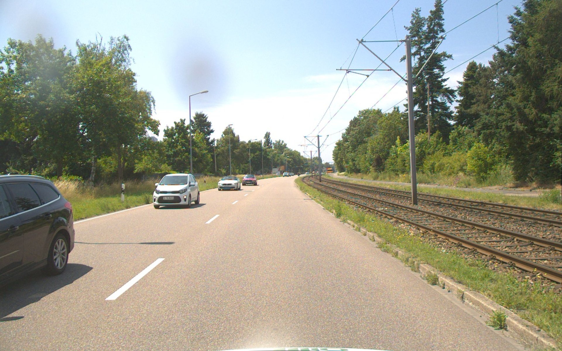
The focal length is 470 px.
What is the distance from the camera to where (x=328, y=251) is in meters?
8.99

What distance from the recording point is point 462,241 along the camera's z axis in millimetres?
9772

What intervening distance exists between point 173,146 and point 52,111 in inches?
1714

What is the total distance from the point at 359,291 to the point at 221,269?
7.60ft

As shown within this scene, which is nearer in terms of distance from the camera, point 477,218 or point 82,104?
point 477,218

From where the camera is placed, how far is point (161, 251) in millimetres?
8888

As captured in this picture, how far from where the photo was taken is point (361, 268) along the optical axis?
294 inches

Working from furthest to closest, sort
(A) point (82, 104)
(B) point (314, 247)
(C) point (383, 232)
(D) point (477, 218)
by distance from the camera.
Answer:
(A) point (82, 104) > (D) point (477, 218) > (C) point (383, 232) > (B) point (314, 247)

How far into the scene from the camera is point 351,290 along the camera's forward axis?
20.1ft

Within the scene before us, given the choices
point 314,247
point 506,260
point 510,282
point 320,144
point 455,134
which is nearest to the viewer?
point 510,282

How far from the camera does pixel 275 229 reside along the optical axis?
12495 mm

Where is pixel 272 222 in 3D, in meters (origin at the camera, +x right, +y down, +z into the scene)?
(-0.40, 1.43, 14.29)

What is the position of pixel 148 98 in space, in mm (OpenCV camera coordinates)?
(-11867, -6119, 40865)

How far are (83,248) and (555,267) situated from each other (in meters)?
7.42

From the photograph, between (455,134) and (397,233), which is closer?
(397,233)

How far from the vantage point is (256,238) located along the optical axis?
11007 mm

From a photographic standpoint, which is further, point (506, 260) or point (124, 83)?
point (124, 83)

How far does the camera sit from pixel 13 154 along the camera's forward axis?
50925 millimetres

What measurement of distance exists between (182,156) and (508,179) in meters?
49.6

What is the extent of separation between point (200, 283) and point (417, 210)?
41.8 feet

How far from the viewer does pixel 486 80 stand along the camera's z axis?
2600 inches

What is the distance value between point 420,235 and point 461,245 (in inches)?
35.8

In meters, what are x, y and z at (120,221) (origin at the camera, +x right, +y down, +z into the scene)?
(-5.13, 1.46, 14.69)
